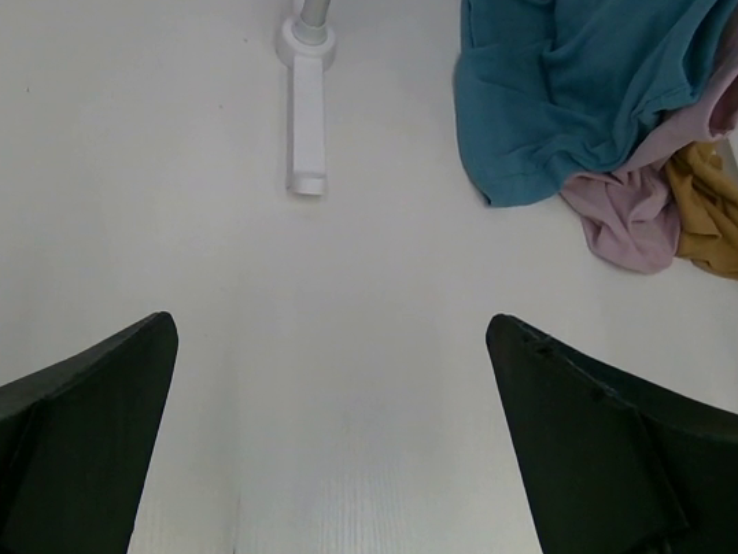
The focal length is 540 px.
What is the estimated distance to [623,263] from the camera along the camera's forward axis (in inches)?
20.96

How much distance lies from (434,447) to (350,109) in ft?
1.09

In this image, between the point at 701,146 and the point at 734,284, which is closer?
the point at 701,146

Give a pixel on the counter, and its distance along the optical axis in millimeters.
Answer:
(109,133), 461 millimeters

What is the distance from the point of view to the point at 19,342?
378 millimetres

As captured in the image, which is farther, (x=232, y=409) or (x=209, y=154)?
(x=209, y=154)

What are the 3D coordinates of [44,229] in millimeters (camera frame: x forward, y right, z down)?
(414, -261, -38)

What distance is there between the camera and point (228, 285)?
434 mm

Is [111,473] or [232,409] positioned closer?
[111,473]

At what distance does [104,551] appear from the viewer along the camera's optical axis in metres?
0.11

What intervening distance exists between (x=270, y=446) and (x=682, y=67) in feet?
1.33

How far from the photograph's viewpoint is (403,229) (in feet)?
1.63

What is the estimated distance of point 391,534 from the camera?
392 millimetres

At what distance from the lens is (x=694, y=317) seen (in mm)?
539

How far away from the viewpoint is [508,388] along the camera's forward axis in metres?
0.14

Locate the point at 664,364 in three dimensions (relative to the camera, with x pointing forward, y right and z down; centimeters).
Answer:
(50.8, 27.4, 8.1)

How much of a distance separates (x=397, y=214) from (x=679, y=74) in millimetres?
244

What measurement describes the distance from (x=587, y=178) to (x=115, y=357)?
0.54m
